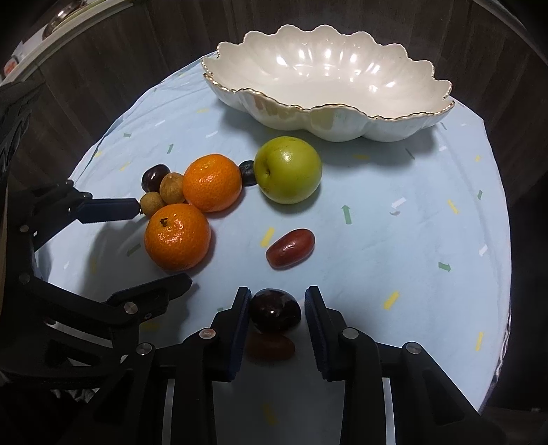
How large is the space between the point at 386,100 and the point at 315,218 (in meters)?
0.204

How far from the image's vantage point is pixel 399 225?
14.5cm

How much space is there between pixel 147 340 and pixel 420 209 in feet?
0.769

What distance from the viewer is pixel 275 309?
0.107 m

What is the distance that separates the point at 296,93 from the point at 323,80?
0.195 ft

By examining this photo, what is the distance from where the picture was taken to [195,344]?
0.067 m

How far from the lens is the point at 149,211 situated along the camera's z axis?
0.513ft

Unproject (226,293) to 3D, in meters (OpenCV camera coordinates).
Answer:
(-0.031, 0.046, 0.133)

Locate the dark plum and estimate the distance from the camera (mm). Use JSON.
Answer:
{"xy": [274, 311], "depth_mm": 106}

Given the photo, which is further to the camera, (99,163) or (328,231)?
(99,163)

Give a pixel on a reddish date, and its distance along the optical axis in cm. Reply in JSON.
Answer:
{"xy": [271, 346], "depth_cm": 10.6}

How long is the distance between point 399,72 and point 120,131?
1.338ft

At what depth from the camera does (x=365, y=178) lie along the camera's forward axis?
0.548 feet

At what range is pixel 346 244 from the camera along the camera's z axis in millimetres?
142

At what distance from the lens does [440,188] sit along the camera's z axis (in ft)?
0.513

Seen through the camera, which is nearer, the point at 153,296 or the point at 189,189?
the point at 153,296

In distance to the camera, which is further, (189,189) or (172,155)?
(172,155)

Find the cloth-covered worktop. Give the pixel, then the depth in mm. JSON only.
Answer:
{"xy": [414, 241], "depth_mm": 138}

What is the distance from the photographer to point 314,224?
0.152 metres

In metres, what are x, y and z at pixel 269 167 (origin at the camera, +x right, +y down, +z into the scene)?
(-0.003, -0.036, 0.138)
